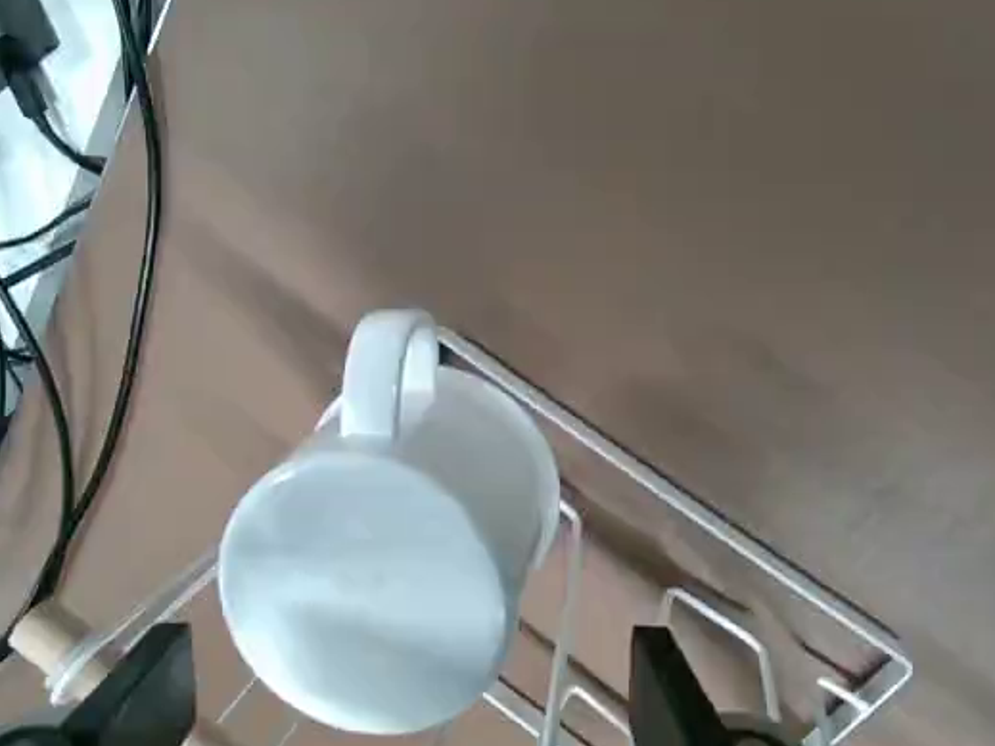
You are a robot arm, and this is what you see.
my fingertips and the white mug: how far apart?
1.7 centimetres
